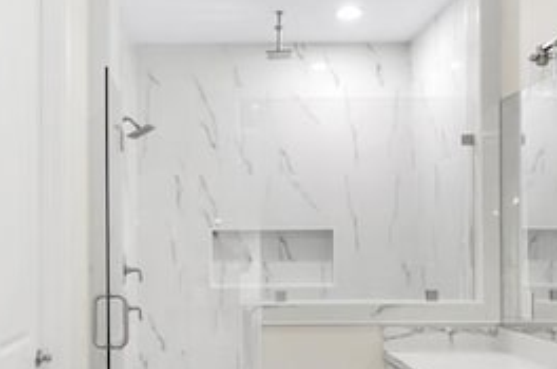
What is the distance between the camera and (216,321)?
340cm

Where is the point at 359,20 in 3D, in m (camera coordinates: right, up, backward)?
(0.45, 0.94, -4.41)

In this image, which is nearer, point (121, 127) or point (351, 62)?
point (121, 127)

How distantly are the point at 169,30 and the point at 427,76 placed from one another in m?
1.56

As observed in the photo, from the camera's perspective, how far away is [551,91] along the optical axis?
3.03m

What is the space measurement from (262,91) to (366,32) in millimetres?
740

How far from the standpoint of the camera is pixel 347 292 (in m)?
3.39

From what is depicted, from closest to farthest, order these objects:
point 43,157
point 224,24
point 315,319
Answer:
point 43,157, point 315,319, point 224,24

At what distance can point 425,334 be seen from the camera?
3.37 meters

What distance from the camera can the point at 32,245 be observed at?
248 cm

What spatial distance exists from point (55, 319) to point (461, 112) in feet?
6.90

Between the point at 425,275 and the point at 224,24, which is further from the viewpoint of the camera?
the point at 224,24

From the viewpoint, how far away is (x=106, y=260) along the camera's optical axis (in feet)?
10.1

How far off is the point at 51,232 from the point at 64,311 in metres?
0.29

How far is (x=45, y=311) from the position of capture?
8.36ft

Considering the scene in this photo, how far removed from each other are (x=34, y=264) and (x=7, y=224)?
35 cm

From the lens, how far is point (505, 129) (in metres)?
3.44

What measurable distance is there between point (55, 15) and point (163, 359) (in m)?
1.62

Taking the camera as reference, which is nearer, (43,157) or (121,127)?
(43,157)

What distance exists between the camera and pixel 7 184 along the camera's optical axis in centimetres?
219

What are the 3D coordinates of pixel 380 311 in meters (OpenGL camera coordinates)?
(0.46, -0.58, -3.38)

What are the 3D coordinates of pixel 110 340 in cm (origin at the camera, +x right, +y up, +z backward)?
(-72, -67, -310)

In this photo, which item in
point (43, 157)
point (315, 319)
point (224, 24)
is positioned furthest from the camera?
point (224, 24)
